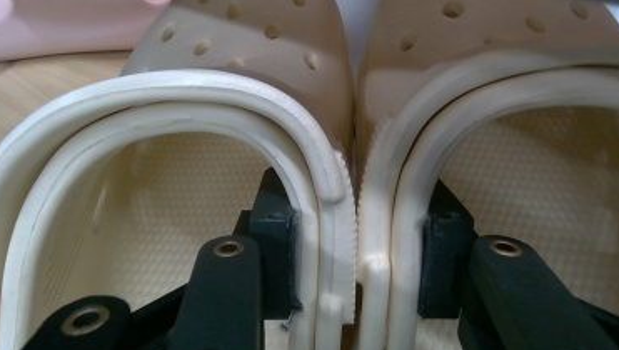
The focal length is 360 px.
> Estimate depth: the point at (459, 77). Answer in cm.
Roughly 7.4 cm.
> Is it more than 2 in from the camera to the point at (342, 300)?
yes
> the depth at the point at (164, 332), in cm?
Roughly 6.5 cm.
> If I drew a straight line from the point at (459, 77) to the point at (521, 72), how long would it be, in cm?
~1.3 cm
